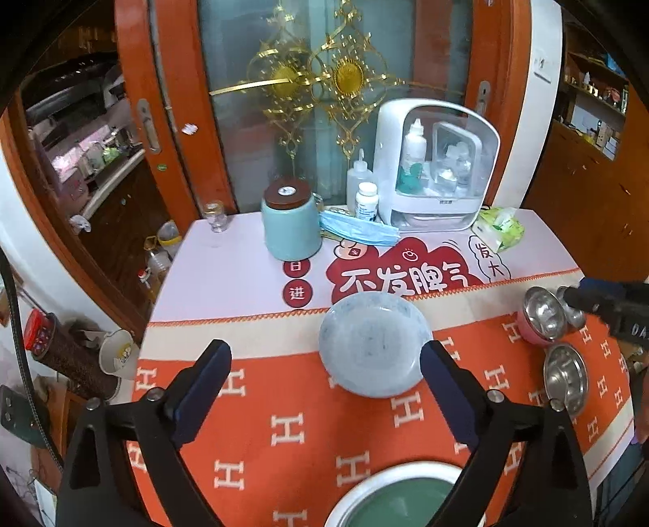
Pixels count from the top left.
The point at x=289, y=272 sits 19 inches from the camera.
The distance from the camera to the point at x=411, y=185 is 19 inches.
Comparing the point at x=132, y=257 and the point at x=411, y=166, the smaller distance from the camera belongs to the point at x=411, y=166.
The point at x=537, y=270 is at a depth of 18 inches.
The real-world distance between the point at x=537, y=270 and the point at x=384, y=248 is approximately 17 inches.
